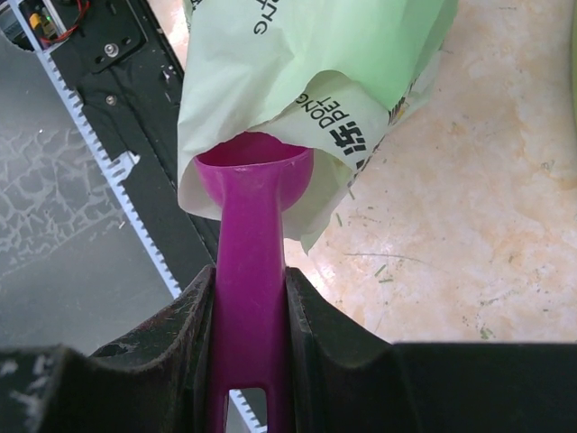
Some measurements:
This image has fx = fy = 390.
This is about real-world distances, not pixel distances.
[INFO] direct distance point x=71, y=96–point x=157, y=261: 8.0in.
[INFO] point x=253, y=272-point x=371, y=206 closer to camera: Point x=253, y=272.
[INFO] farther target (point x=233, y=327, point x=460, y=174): Point x=460, y=174.
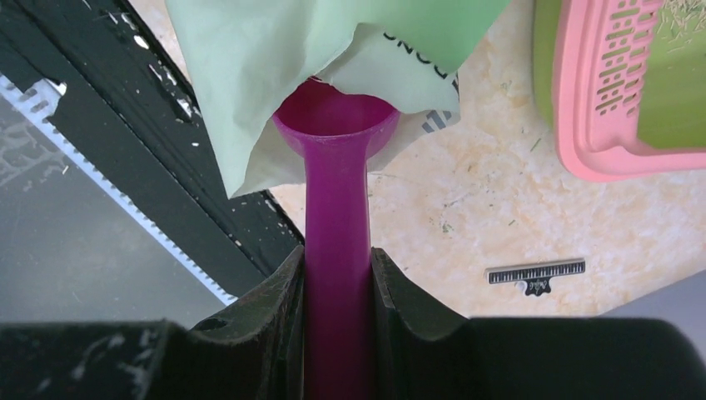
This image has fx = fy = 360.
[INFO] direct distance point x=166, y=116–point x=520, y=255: 18.0in.
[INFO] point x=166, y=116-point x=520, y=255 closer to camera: Point x=166, y=116.
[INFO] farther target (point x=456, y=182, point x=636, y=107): Point x=456, y=182.
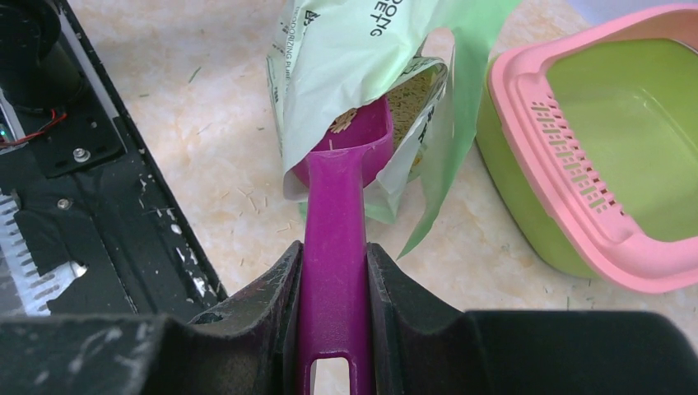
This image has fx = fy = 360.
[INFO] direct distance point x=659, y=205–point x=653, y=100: 6.7in.
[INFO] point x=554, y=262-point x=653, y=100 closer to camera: Point x=554, y=262.
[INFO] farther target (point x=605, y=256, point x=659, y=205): Point x=659, y=205.
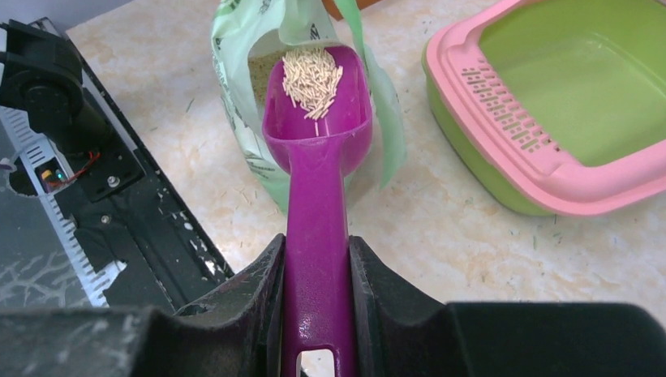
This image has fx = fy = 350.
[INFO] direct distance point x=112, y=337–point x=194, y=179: 17.5in.
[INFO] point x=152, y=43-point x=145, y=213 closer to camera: Point x=145, y=213.
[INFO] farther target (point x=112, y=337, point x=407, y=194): Point x=407, y=194.
